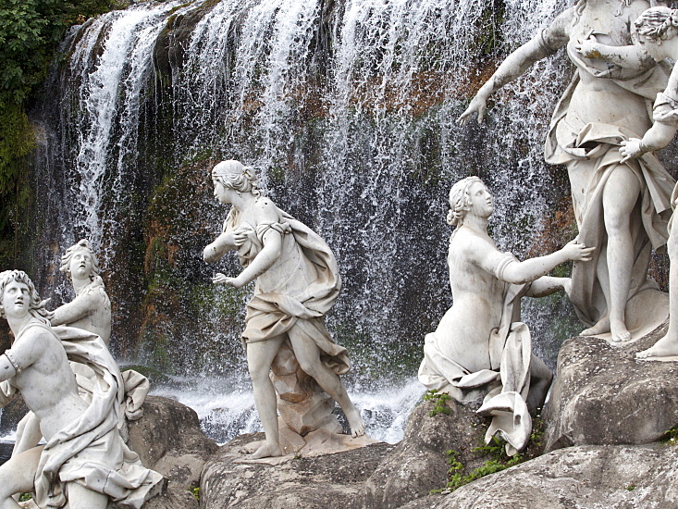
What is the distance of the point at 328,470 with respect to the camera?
781 cm

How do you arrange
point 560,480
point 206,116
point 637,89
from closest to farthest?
point 560,480
point 637,89
point 206,116

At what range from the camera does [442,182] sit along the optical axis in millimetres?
14438

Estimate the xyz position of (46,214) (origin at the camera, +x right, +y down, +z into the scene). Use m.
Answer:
(-4.72, -0.65, 17.78)

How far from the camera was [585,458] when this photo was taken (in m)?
5.91

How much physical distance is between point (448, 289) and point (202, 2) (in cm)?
677

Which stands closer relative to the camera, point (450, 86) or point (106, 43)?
point (450, 86)

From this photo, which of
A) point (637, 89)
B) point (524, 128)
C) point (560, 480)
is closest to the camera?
point (560, 480)

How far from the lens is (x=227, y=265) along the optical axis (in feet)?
51.6

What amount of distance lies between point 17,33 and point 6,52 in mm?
420

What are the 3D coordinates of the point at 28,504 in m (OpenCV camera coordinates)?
(-2.01, 1.62, 7.12)

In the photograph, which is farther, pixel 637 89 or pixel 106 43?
pixel 106 43

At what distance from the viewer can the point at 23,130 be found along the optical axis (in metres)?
17.9

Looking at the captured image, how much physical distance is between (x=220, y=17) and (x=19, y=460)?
1191 cm

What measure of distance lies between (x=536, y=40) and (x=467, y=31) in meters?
7.29

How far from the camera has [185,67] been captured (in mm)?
16789

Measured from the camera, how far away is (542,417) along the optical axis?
691 cm

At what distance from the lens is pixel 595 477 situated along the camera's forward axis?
579cm

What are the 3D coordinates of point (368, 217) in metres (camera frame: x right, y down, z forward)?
(0.39, -0.48, 14.70)

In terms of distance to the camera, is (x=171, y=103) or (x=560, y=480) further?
(x=171, y=103)

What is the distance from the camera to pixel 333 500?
7.42m

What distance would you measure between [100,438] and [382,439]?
6357mm

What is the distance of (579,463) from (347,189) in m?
9.32
